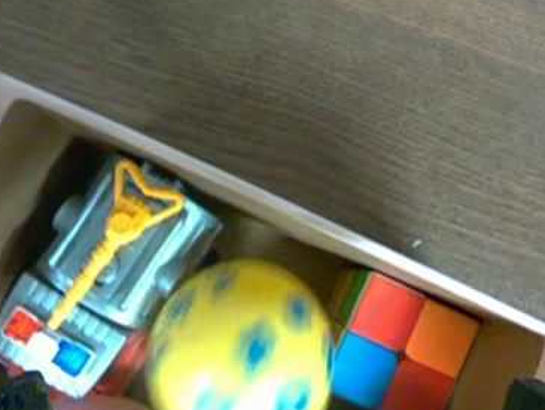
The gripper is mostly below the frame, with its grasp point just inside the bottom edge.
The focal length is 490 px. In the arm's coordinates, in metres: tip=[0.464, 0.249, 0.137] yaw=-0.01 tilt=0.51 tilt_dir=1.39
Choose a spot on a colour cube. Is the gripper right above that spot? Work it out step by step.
Colour cube: pixel (408, 336)
Where the gripper would land: (263, 341)
Offset right in the picture ≈ 0.059 m
Offset up in the picture ≈ -0.002 m
Picture right, in the arm's axes = (cos(yaw), sin(yaw)) = (cos(-0.01), sin(-0.01)) = (1.000, -0.010)
Picture up, in the arm's axes = (-sin(yaw), cos(yaw)) = (0.010, 1.000)
Move = offset right * picture right + offset up * picture up = 0.059 * (1.000, -0.010) + (-0.002) * (0.010, 1.000) = (0.059, -0.003) m
Goal = tip + move = (0.464, 0.249) + (0.059, -0.003) = (0.523, 0.246) m
Length of the move = sqrt(0.059^2 + (-0.003)^2) = 0.059 m
Lined up (within 0.02 m)? 0.059 >= 0.02, so no
